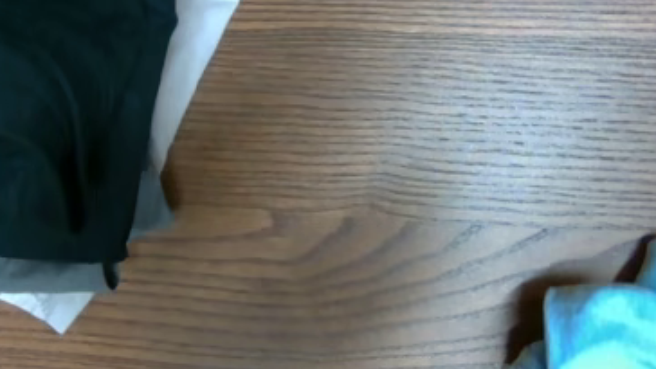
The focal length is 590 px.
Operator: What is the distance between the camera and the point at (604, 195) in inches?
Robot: 11.0in
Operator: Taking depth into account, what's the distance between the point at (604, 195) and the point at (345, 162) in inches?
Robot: 4.9in
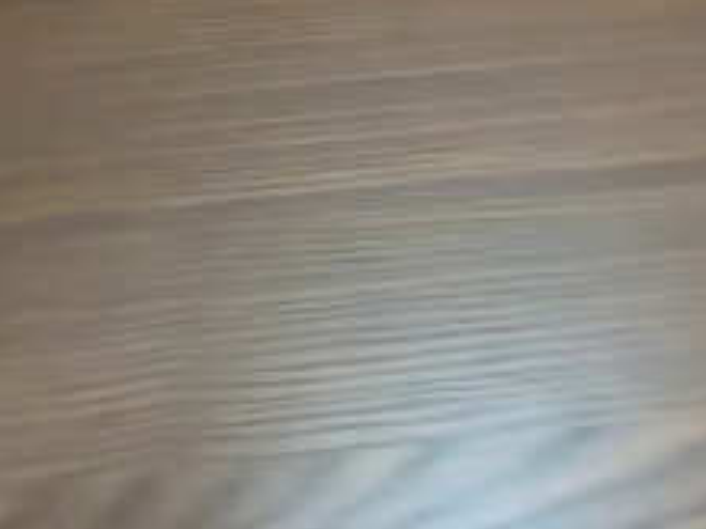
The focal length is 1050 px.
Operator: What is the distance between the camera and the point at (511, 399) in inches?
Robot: 13.5in
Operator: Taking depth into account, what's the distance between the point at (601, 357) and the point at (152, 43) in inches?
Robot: 7.6in
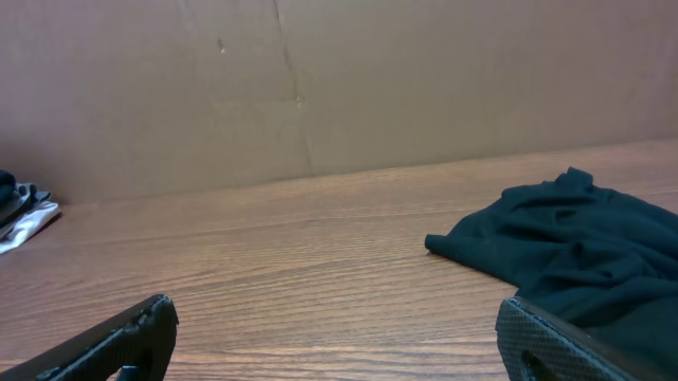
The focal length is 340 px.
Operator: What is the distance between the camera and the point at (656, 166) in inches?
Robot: 19.5in
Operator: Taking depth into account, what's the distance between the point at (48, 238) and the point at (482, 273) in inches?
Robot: 26.9in
